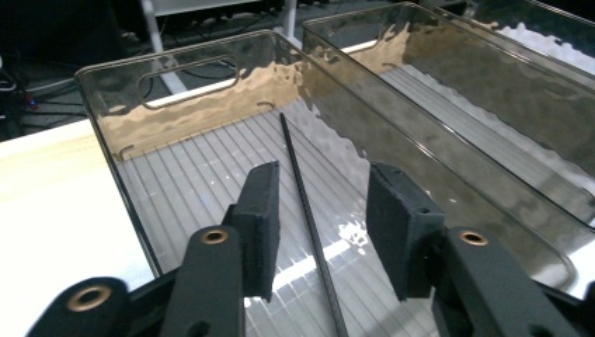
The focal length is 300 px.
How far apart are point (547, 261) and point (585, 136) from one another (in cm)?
19.9

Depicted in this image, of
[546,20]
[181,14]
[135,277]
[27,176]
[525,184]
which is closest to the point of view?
[525,184]

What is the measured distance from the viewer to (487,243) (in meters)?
0.066

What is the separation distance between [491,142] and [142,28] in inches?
69.42

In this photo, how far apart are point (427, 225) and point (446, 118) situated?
290 mm

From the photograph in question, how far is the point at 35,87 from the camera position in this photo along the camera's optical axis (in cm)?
130.2

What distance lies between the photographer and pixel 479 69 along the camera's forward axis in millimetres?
314

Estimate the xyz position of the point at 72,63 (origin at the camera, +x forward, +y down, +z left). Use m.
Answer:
(1.275, -0.439, 0.948)

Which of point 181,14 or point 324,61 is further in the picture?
point 181,14

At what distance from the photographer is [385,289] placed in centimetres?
19.5

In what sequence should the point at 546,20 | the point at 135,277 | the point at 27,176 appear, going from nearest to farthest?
1. the point at 135,277
2. the point at 27,176
3. the point at 546,20

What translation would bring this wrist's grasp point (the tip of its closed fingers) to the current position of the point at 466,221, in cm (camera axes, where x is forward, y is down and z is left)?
(6.0, 2.4, -8.7)

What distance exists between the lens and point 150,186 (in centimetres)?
23.3

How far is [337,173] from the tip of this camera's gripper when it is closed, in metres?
0.146

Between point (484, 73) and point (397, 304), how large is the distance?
255 millimetres

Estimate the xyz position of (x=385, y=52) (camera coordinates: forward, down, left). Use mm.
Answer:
(370, -140, -109)

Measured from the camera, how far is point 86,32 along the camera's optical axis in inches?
45.22

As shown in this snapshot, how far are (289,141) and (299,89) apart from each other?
1.83 inches

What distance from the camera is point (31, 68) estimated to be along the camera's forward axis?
4.266ft

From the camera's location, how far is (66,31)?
1.159 m

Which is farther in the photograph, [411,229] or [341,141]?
[341,141]

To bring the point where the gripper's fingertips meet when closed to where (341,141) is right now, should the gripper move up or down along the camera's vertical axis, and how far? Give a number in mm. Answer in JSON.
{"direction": "up", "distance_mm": 28}

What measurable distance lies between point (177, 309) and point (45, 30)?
5.137ft

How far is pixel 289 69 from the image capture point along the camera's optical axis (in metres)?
0.265

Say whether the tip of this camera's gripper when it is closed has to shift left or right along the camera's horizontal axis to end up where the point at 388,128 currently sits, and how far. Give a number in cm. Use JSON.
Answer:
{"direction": "right", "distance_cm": 4.9}

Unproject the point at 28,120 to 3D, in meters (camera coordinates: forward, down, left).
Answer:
(1.221, -0.192, 1.084)

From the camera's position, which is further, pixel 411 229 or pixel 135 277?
pixel 135 277
